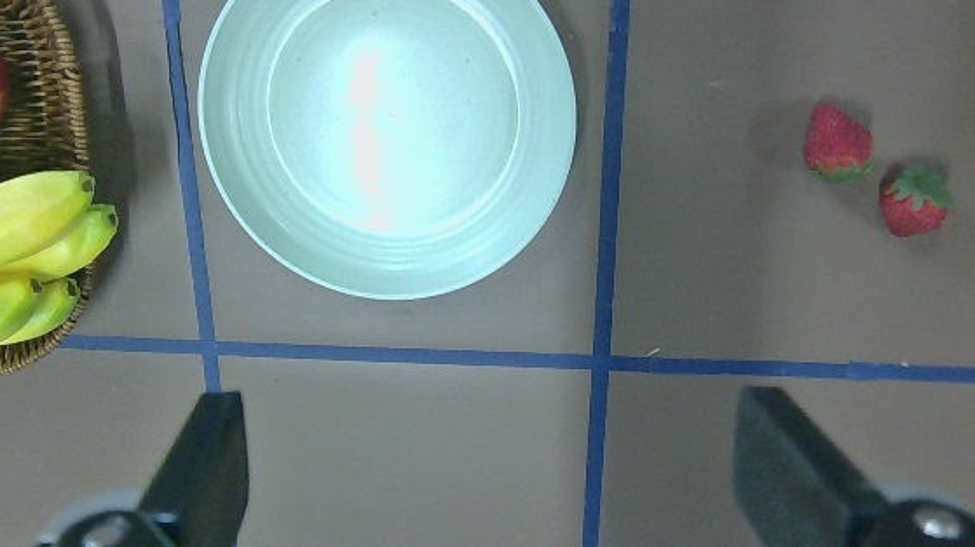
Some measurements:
tool tip to the red strawberry at column 838, row 143 along axis: 9.9 in.
wrist-cam end effector alignment to the red strawberry at column 838, row 143: Right 7.1 in, then up 0.8 in.
delta to the plate at column 388, row 96 (gripper frame): Left 1.6 in, then up 1.5 in, then forward 11.4 in.
